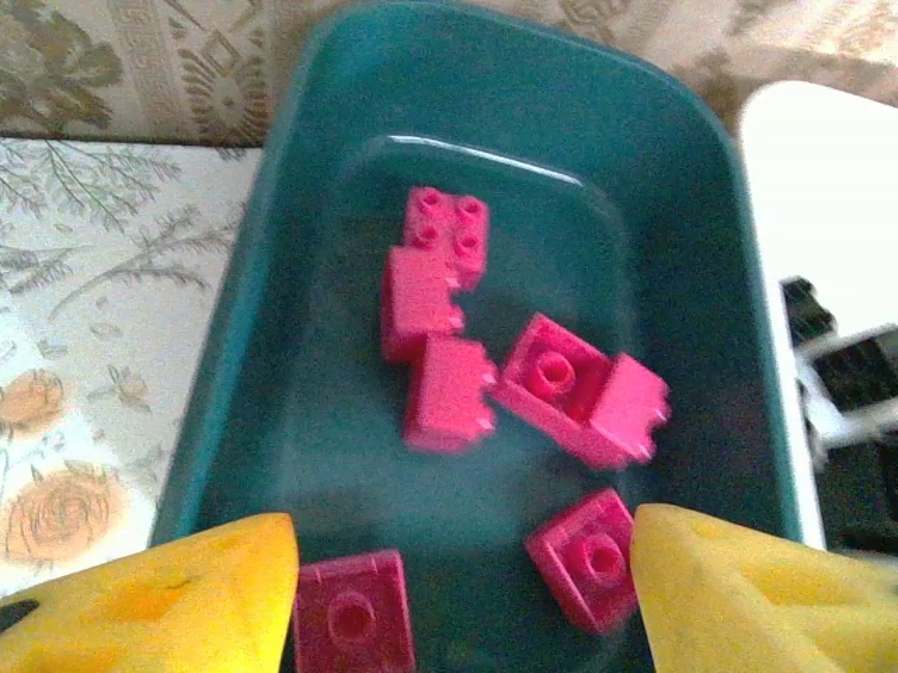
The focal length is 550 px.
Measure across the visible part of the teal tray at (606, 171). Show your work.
True size ≈ 16.6 cm
Edges: (229, 271), (785, 443)
Size in the image = √((785 − 229)² + (443 − 271)²) = 582 px
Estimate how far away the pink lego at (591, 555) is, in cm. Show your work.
True size ≈ 3.7 cm
Edges: (566, 512), (628, 616)
Size in the image = √((628 − 566)² + (616 − 512)²) = 121 px
Depth = focal length × true size / size in the image = 550 × 3.7 / 121 = 16.8 cm
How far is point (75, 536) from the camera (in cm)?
16.5
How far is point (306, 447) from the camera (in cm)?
18.7
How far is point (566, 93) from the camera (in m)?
0.222
